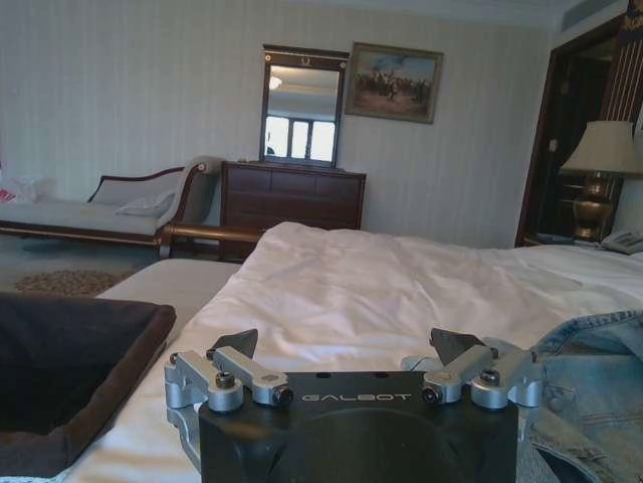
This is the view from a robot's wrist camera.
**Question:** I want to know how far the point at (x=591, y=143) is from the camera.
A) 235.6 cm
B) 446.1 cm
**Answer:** A

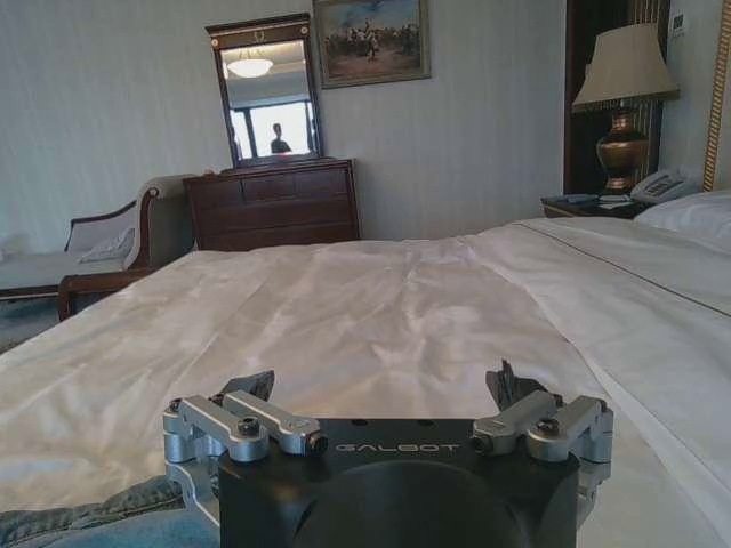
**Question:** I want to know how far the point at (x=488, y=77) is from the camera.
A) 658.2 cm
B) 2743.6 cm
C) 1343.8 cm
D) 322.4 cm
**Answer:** D

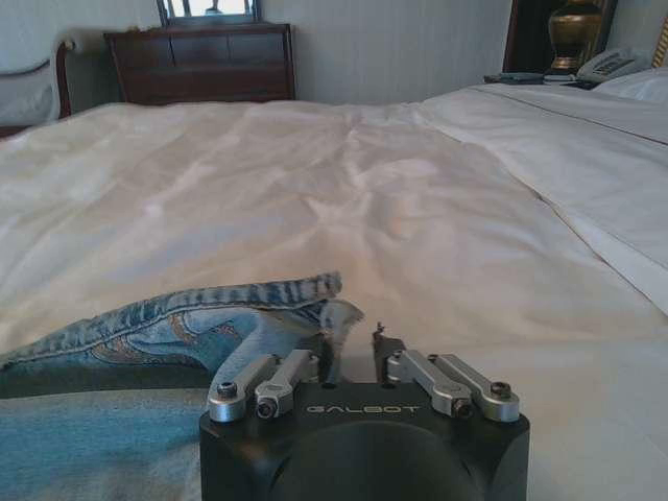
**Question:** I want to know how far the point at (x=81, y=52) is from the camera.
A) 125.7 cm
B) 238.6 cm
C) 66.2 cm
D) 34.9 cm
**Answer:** B

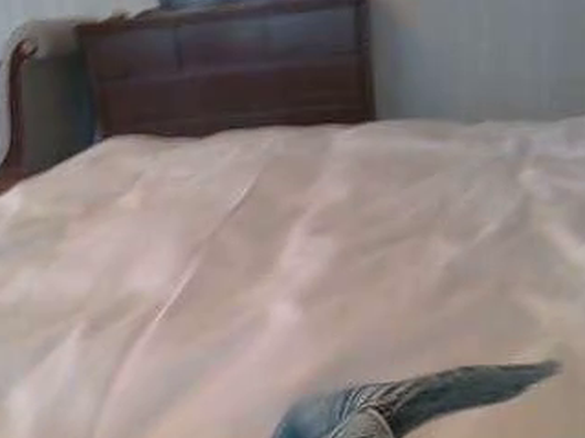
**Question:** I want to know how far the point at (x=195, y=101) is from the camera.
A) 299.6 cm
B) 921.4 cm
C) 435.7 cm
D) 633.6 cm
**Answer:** A

